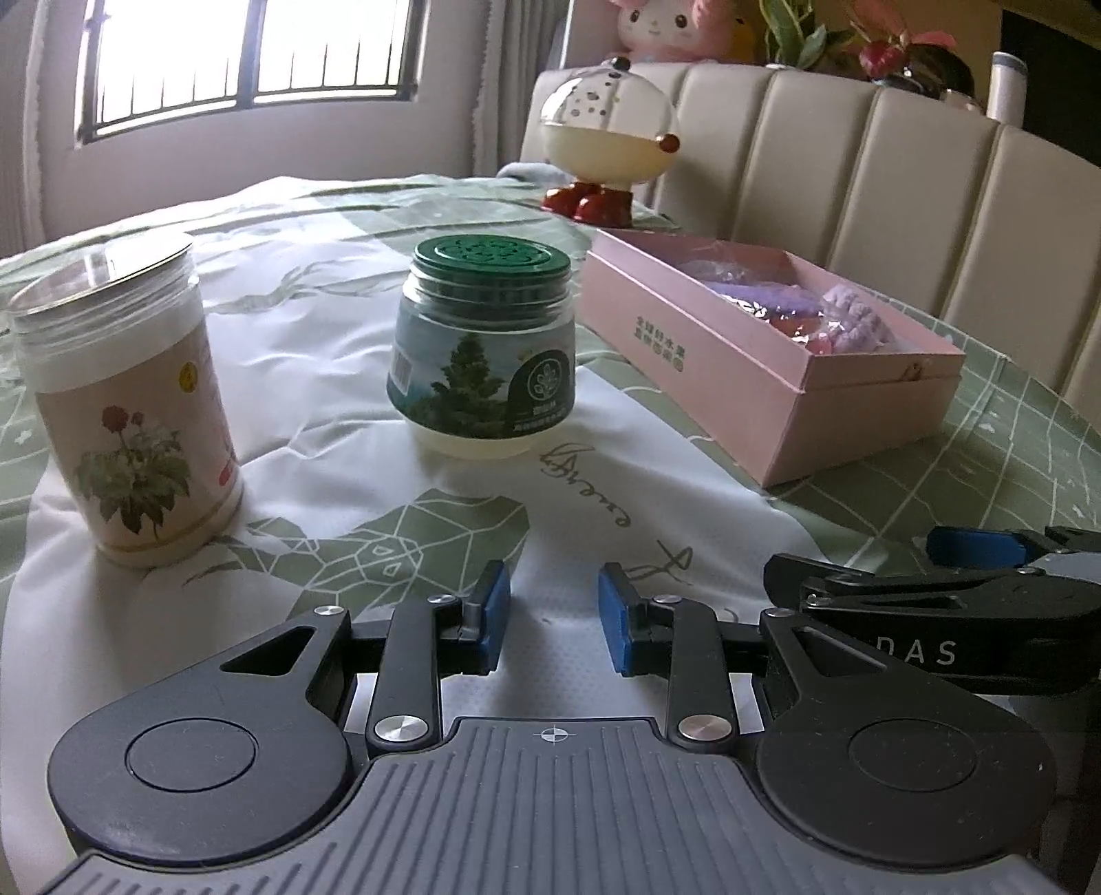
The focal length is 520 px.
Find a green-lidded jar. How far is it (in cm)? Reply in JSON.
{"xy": [481, 351], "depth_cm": 18.7}
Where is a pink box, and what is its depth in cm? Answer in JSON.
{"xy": [777, 359], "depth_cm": 20.5}
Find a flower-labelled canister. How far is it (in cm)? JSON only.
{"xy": [127, 407], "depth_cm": 11.4}
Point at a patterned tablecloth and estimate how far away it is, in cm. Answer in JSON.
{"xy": [343, 359], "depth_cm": 26.6}
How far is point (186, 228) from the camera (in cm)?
56.3
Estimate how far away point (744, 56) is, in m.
0.991
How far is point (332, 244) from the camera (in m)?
0.462
